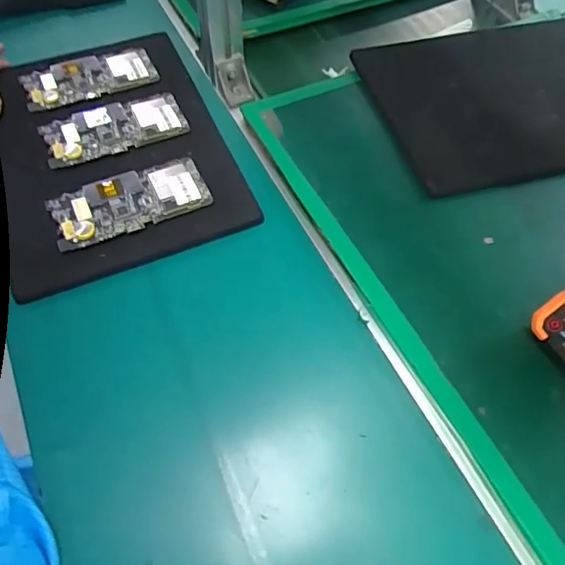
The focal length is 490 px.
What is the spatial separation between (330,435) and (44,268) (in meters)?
0.312

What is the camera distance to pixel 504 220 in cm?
50.2

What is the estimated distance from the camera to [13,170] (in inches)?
20.81

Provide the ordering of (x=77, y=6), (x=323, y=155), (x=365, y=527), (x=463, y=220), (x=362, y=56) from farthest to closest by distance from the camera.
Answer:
(x=77, y=6) → (x=362, y=56) → (x=323, y=155) → (x=463, y=220) → (x=365, y=527)

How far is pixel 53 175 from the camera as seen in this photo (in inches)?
20.98

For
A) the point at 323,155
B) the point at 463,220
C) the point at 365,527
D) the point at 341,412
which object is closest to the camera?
the point at 365,527

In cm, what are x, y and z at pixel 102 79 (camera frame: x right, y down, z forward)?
(-22.2, -25.0, 61.0)

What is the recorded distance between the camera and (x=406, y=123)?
0.582 m

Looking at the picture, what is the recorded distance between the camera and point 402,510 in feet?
1.306

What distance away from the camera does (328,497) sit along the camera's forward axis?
41.7 cm

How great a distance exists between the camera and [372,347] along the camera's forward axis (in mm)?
448

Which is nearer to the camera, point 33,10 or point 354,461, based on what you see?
point 354,461

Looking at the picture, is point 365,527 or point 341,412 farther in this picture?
point 341,412

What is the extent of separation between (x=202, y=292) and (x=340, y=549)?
0.257m

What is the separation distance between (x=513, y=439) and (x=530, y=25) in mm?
562

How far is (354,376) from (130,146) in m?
0.352

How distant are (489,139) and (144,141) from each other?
1.257ft

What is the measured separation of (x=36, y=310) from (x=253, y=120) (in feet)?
1.042

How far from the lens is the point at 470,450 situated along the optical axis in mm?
389

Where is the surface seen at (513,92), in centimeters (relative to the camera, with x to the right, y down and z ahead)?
(26.9, -22.1, 57.7)

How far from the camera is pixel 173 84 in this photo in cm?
61.8

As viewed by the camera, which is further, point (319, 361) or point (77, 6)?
point (77, 6)

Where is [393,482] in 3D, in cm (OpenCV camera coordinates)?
(9.2, 16.5, 40.9)
